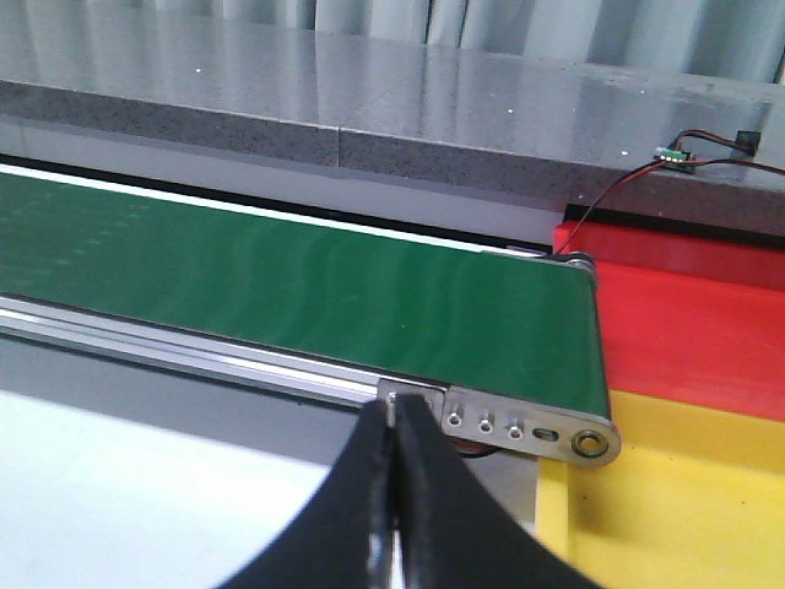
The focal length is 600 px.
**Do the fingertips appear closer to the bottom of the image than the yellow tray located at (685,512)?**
no

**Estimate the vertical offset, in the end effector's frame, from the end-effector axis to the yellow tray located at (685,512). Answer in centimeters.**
down by 15.6 centimeters

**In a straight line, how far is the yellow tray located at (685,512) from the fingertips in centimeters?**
27.0 centimeters

